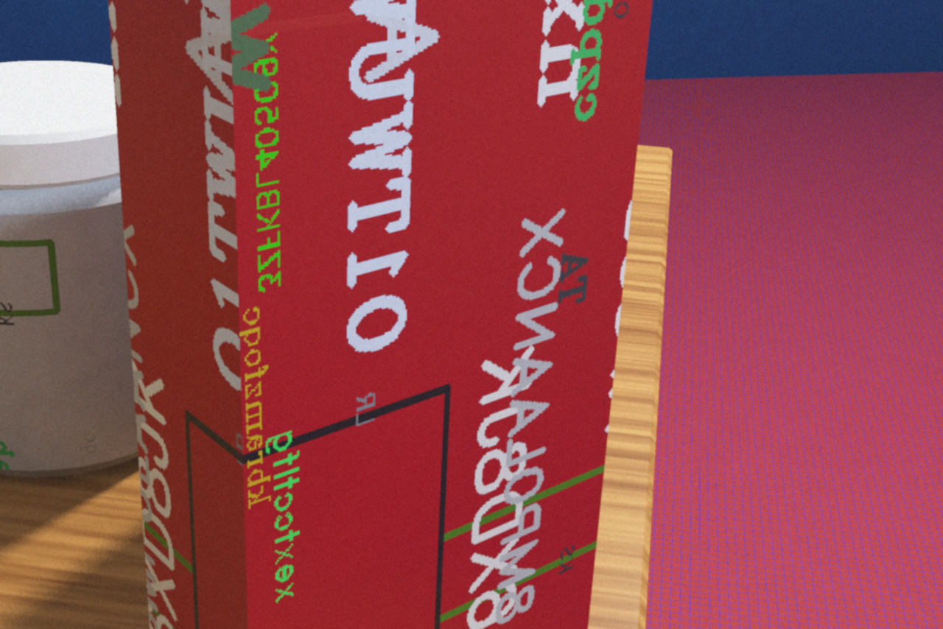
* **lens-to-pixel (932, 273) distance (centimetres):** 287
* **farther from camera (pixel (605, 496) vs pixel (903, 387)):** pixel (903, 387)
* **shallower of pixel (314, 468) and pixel (43, 211):** pixel (314, 468)
* **pixel (328, 347) depth from viewpoint (centimetres):** 23
